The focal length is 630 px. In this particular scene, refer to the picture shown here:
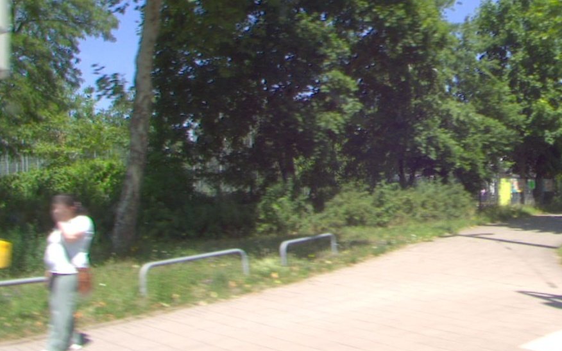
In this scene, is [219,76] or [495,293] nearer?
[495,293]

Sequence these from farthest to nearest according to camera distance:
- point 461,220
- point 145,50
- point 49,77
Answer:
1. point 49,77
2. point 461,220
3. point 145,50

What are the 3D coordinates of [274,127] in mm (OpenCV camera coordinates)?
(-153, -1436, 20170)

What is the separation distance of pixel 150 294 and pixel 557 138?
22.6m

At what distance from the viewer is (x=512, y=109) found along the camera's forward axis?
75.6ft

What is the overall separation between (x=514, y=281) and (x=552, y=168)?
21.2 metres

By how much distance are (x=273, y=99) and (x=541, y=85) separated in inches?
476

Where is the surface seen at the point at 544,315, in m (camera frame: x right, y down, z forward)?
(3.27, 1.68, 7.37)

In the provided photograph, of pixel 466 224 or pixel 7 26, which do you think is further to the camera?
pixel 466 224

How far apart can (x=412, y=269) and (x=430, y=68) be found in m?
13.3

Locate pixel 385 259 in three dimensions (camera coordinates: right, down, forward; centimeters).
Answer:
(203, 158, 1209)

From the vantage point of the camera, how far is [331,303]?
818 cm

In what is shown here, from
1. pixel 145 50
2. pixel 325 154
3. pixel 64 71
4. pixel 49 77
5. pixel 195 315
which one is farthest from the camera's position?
pixel 49 77

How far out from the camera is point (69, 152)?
23.7 metres

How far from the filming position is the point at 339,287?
940cm

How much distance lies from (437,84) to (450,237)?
7825 mm

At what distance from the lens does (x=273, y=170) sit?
19.7 metres

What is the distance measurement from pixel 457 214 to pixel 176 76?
9.67 meters

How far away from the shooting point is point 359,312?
766 centimetres

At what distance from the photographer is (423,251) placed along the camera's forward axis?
13.3 meters

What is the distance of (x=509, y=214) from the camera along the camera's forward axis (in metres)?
22.9

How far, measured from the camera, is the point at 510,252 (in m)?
12.7

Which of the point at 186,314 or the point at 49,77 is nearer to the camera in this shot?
the point at 186,314
